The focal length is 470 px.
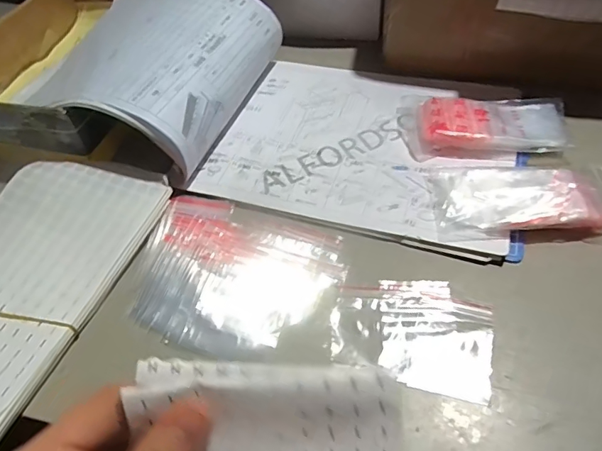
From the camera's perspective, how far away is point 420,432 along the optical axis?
28.7 centimetres

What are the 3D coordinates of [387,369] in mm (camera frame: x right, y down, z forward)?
(56, 92, 304)

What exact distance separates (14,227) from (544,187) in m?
0.41

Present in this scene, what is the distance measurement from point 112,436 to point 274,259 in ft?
0.56

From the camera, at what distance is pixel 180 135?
14.74 inches

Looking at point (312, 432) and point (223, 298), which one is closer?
point (312, 432)

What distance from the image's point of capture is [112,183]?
1.286ft

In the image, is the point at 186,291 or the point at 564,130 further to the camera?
the point at 564,130

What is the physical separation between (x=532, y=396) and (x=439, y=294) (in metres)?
0.08

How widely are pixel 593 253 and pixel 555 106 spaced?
0.15 meters

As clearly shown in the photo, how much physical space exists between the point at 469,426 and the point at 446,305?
0.256ft

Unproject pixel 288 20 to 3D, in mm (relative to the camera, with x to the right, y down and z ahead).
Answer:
(-17, -274, 619)

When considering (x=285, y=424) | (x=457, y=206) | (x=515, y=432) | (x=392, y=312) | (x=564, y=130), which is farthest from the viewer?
(x=564, y=130)

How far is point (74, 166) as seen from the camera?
0.40 metres

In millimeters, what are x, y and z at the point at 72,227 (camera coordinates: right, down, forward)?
(-181, 2, 367)

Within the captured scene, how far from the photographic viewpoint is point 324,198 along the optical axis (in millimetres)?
394

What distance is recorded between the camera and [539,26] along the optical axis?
430 millimetres

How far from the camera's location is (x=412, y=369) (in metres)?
0.30

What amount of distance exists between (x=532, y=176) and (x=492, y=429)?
19.5 cm

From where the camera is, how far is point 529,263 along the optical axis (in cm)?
34.6

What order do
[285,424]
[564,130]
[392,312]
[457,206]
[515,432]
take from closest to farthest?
[285,424] < [515,432] < [392,312] < [457,206] < [564,130]

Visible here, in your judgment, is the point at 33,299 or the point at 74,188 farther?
the point at 74,188

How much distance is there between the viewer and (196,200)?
39.7cm
